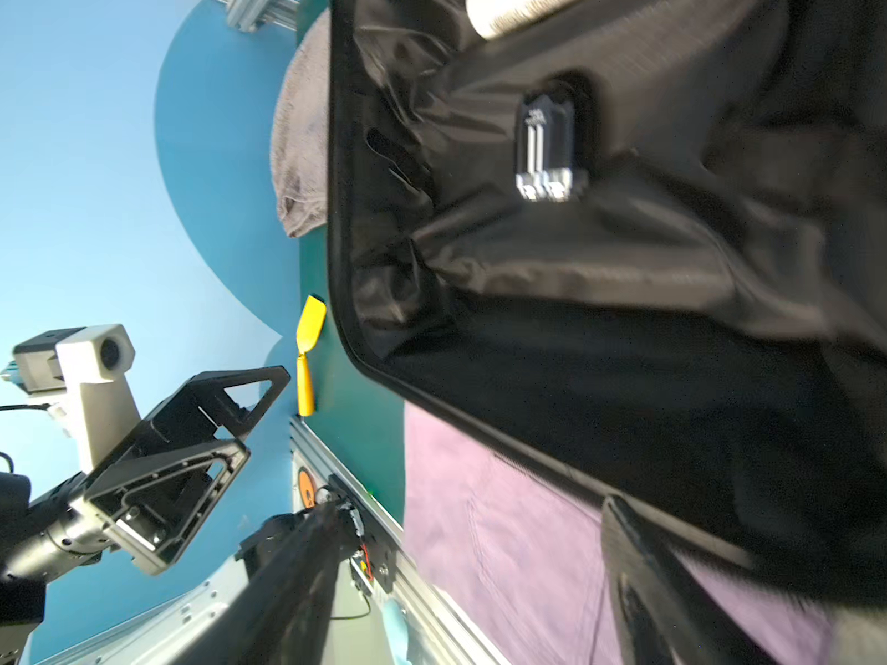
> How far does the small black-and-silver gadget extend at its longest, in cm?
7.2 cm
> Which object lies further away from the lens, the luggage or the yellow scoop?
the yellow scoop
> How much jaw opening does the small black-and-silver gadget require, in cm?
4.0 cm
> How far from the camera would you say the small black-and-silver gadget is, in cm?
24.6 cm
